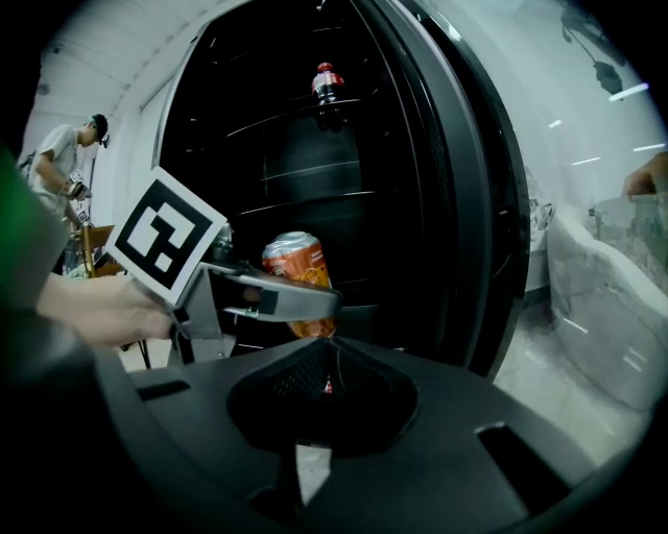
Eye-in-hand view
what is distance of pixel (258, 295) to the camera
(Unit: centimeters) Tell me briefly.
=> Pixel (258, 295) sits about 11.0 centimetres away.
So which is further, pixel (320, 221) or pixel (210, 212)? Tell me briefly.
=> Pixel (320, 221) is farther.
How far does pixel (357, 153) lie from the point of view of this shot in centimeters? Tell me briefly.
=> It's roughly 36.2 centimetres from the lens.
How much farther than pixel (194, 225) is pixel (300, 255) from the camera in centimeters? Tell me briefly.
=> Close to 6.7 centimetres.
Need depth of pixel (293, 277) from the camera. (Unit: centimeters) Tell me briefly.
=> I'd estimate 14.0 centimetres.
